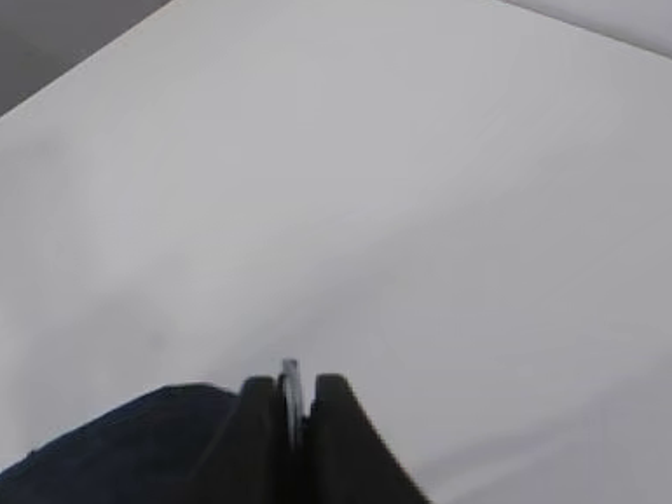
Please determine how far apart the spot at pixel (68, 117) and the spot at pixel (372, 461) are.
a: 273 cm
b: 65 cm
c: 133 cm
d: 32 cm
b

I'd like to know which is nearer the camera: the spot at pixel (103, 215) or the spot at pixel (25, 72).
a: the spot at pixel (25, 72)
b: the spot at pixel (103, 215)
b

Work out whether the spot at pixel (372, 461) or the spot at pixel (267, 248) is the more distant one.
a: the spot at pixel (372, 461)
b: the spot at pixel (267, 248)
b

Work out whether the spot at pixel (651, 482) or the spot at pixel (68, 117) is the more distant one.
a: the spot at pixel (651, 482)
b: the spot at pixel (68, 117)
b

